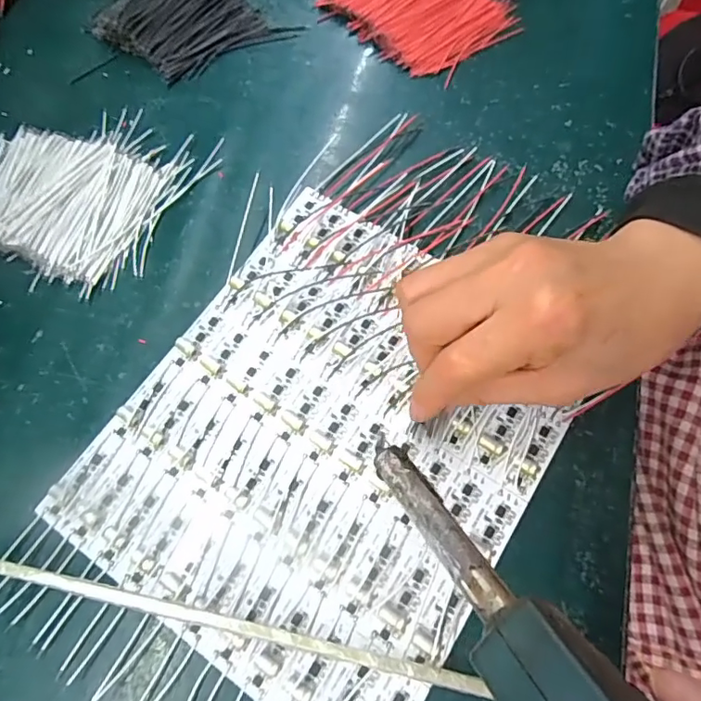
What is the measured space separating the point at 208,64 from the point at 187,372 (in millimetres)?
229

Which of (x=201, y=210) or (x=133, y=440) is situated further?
(x=201, y=210)

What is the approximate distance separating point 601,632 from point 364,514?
117 mm

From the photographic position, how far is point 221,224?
0.322 meters

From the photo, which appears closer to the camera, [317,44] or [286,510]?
[286,510]

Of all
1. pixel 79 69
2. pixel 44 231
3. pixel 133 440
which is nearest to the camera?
pixel 133 440

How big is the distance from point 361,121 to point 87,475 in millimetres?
267

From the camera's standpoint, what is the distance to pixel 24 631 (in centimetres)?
23.9

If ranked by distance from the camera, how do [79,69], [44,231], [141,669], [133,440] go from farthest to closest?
[79,69] → [44,231] → [133,440] → [141,669]

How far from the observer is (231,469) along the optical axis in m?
0.268

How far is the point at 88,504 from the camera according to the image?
0.856 feet

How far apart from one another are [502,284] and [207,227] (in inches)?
7.53

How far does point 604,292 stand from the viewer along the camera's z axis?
7.93 inches

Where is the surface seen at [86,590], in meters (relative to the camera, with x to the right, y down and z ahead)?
(-0.116, 0.105, 0.235)

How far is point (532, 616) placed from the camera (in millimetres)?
155

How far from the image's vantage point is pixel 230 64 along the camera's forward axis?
1.209ft

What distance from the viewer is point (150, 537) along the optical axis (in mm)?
256

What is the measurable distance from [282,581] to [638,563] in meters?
0.229

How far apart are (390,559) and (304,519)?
0.044m

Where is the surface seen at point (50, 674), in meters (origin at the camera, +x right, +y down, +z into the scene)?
(-0.131, 0.141, 0.236)

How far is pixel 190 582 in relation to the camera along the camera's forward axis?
0.819 ft

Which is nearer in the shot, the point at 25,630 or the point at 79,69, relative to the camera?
the point at 25,630

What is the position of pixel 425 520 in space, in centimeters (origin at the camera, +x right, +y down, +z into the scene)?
(2.7, 6.2, 20.0)
